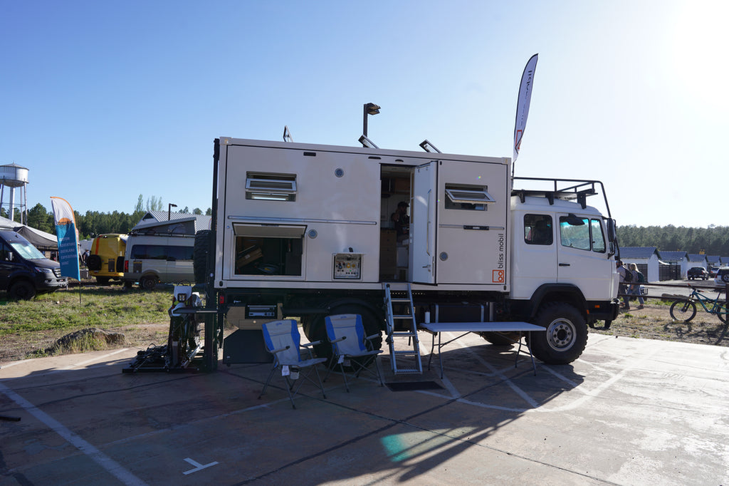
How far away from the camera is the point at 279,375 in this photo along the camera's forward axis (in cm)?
648

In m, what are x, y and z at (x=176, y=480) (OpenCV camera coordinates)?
(-1.36, 1.71, 3.26)

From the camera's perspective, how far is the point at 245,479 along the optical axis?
130 inches

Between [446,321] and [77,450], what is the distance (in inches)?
189

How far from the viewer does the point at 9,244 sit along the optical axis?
14.1 meters

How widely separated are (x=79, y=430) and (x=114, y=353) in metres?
3.80

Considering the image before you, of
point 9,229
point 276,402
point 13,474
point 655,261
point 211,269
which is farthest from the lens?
point 655,261

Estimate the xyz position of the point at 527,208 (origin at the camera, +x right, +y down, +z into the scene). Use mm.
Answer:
(2570, -545, 7152)

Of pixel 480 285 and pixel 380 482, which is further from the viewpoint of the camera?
pixel 480 285

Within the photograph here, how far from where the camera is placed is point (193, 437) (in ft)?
13.4

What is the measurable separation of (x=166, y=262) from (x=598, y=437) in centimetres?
1770

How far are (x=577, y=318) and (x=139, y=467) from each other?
20.5ft

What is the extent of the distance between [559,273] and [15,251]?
15.5 metres

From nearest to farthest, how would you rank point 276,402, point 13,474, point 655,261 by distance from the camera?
point 13,474
point 276,402
point 655,261

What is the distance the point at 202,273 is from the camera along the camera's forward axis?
682 cm

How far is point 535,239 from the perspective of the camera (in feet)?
23.6

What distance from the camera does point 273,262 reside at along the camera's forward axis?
271 inches

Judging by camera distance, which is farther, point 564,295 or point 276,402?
point 564,295

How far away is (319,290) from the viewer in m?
6.43

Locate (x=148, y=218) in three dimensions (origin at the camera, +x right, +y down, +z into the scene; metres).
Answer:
(-13.43, -1.53, 28.14)

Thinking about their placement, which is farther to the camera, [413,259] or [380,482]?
[413,259]

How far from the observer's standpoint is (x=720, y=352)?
8484 millimetres

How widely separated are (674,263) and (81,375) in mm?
71827
